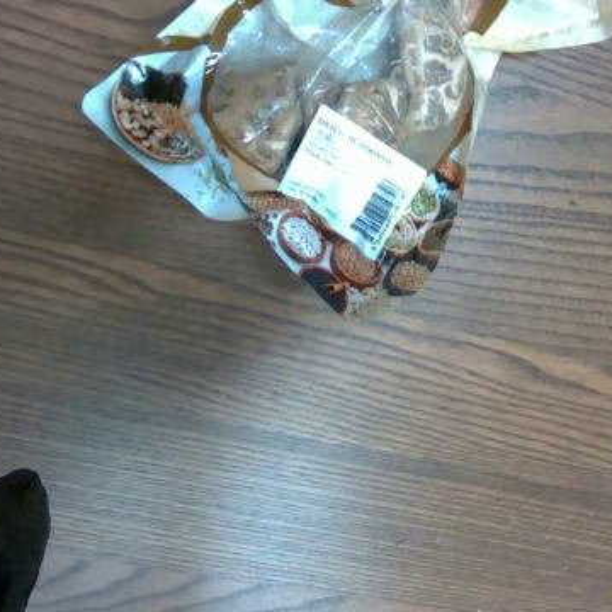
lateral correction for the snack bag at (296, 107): left
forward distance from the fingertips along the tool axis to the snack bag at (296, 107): 5.4 in
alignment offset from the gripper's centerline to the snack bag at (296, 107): left 0.5 in / up 1.9 in
